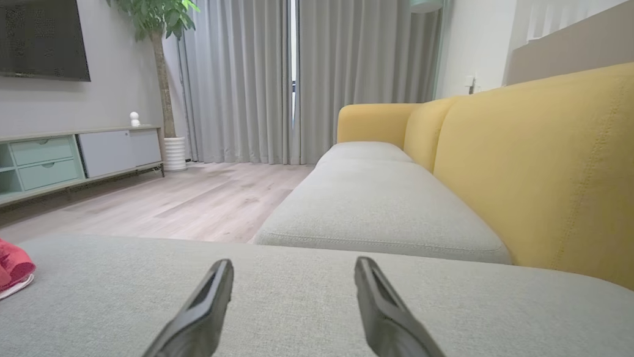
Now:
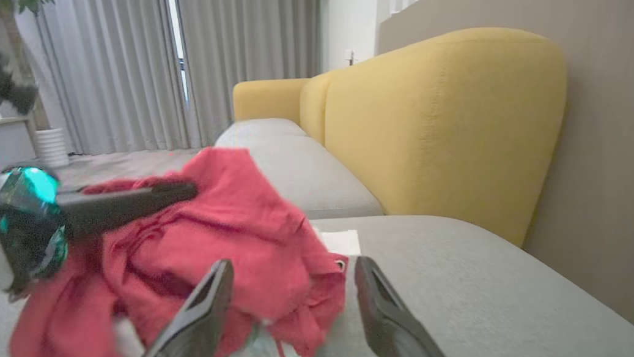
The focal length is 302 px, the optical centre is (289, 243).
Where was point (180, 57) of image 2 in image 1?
[293, 80]
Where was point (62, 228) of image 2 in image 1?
moved
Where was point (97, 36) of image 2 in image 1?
[225, 59]
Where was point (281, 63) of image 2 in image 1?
[391, 88]
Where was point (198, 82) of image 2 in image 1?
[306, 104]
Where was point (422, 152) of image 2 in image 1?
[576, 198]
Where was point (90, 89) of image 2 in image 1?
[211, 105]
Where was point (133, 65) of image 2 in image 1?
[251, 85]
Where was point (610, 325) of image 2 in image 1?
out of view
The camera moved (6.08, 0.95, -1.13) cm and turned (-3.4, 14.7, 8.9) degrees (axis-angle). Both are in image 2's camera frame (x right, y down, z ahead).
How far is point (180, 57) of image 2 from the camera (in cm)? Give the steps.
Match in image 1: (293, 80)
Lens distortion: small
Corrected for the turn = (293, 80) rotated by (3.4, -14.7, -8.9) degrees = (184, 56)
Parallax in x = 184 - 180 = 4 px, too small to triangulate
Estimated depth ≈ 317.6 cm
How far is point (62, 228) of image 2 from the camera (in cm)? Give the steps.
Match in image 1: it moved, so can't triangulate
Estimated depth ≈ 15.9 cm
